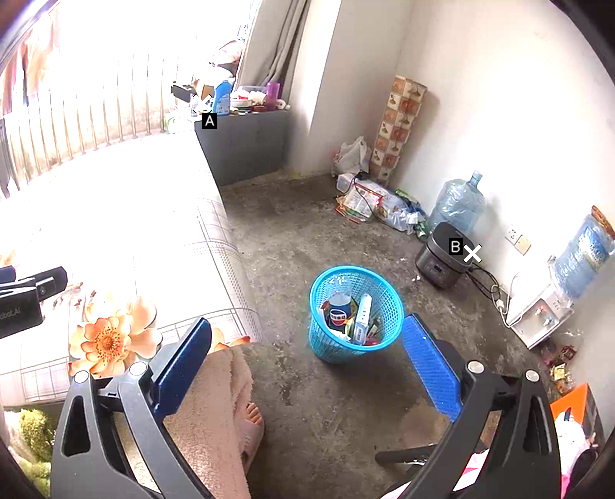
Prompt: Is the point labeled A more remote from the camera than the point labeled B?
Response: yes

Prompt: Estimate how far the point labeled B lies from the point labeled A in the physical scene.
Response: 72.9 inches

